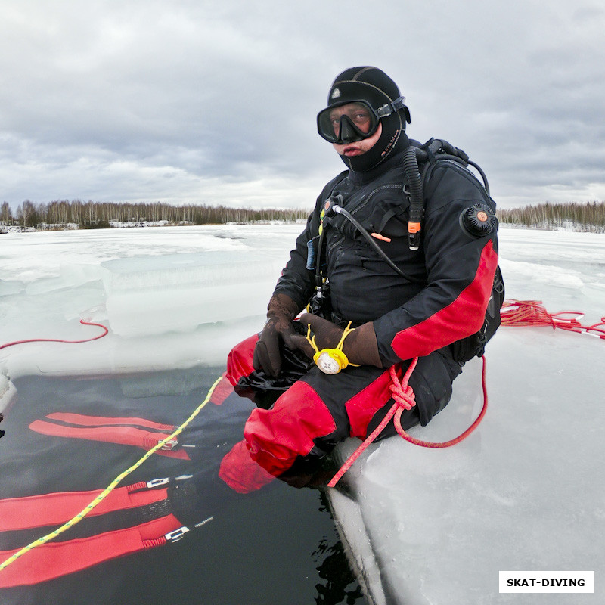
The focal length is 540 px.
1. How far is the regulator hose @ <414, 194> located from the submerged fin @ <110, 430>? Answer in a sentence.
The regulator hose @ <414, 194> and the submerged fin @ <110, 430> are 1.06 m apart.
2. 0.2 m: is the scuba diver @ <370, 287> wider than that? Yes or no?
Yes.
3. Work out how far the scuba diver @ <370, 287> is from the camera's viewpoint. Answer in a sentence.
From the viewpoint of this photo, the scuba diver @ <370, 287> is 1.41 m away.
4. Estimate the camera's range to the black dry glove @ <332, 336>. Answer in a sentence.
The range from the camera to the black dry glove @ <332, 336> is 1.35 m.
